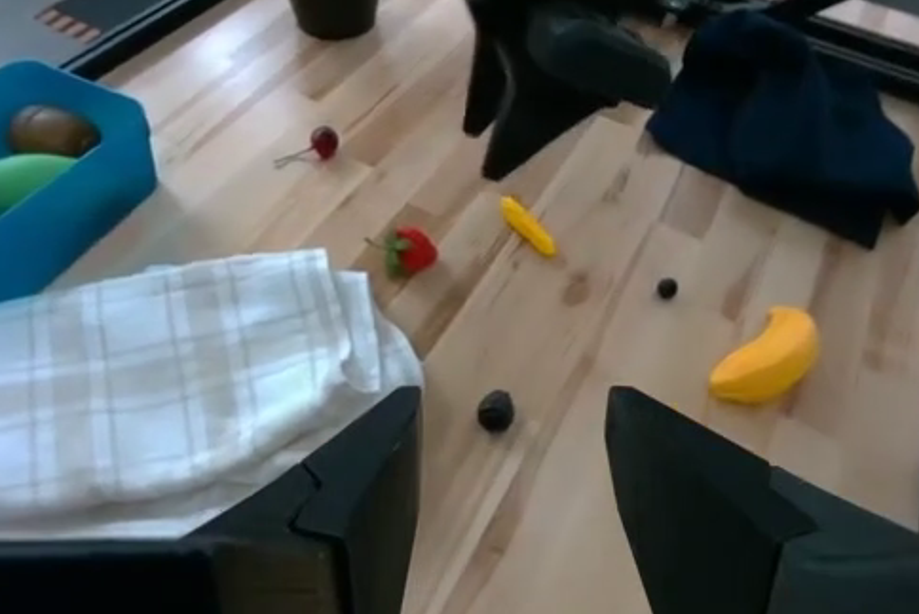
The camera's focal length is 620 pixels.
Suppose the frame were flipped horizontally; would the banana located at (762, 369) then be rightward of the strawberry located at (412, 255)?
no
For someone facing the lens head-on, which arm, left or right, would have to reach across their body to touch the banana?
right
Rejecting the object shown higher in the frame, which of the strawberry located at (412, 255) or the banana would be chosen?
the banana
